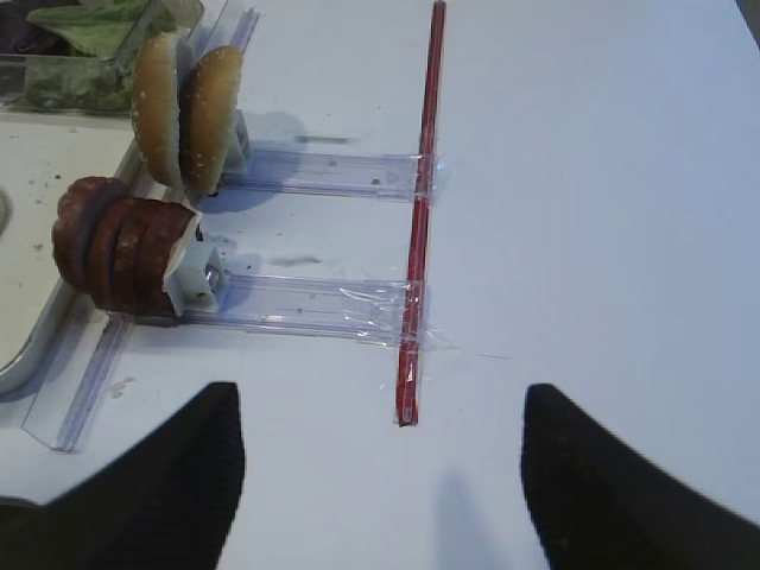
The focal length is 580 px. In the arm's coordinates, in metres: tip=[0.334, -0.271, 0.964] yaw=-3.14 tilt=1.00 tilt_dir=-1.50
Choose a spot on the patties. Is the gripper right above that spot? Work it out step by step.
Patties: at (118, 247)
Where the gripper would land: (417, 565)
Offset right in the image ≈ -0.144 m
Offset up in the image ≈ 0.135 m
Image right, in the arm's axes = (cos(yaw), sin(yaw)) = (cos(-3.14), sin(-3.14)) = (-1.000, -0.002)
Image up, in the arm's axes = (-sin(yaw), cos(yaw)) = (0.002, -1.000)
Move = offset right × image right + offset up × image up = -0.144 × (-1.000, -0.002) + 0.135 × (0.002, -1.000) = (0.144, -0.135) m
New position = tip + move = (0.334, -0.271) + (0.144, -0.135) = (0.478, -0.406) m
Distance to move = √(0.144² + (-0.135)²) = 0.197 m
Lined up (within 0.02 m)? 0.197 ≥ 0.02, so no
